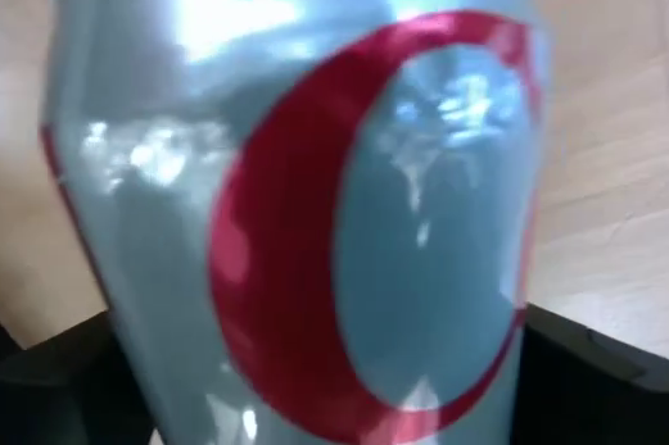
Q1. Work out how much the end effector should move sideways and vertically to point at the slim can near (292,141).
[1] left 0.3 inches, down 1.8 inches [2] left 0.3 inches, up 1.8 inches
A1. [2]

